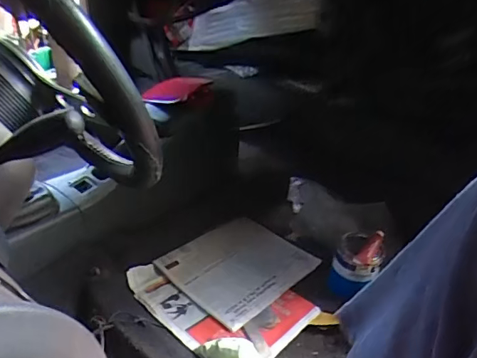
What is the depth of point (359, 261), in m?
1.015
